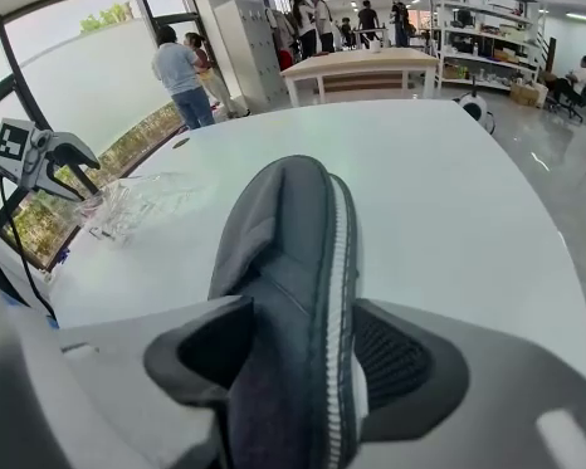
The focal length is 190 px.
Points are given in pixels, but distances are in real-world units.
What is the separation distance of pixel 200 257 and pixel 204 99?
222.5 cm

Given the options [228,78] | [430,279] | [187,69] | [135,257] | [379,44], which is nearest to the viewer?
[430,279]

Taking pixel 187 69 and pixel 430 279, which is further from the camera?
pixel 187 69

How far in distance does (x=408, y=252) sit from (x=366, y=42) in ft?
20.685

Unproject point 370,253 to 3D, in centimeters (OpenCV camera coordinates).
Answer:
(6.5, 1.7, 15.4)

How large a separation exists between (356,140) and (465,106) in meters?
1.817

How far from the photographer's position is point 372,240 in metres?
0.160

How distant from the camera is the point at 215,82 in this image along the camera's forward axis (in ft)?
6.415

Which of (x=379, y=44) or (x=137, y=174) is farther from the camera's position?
(x=379, y=44)

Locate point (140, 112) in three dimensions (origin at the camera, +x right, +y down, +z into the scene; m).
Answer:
(-1.856, -1.365, 1.617)

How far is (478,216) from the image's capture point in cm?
13.6

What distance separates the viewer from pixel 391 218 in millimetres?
167

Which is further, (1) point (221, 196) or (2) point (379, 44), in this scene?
(2) point (379, 44)

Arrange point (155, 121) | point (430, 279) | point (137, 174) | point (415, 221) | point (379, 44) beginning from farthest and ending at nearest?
point (155, 121) → point (379, 44) → point (137, 174) → point (415, 221) → point (430, 279)

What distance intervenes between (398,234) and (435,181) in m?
0.090

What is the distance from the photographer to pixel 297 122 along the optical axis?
34.5 centimetres

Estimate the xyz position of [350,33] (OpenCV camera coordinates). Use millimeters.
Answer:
(1496, -5302, 3213)

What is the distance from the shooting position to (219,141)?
394 mm

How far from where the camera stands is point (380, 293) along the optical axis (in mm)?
133

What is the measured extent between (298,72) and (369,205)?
128.1 cm

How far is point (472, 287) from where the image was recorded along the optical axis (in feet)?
0.363

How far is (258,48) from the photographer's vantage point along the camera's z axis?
2102mm

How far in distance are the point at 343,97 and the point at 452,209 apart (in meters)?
3.213
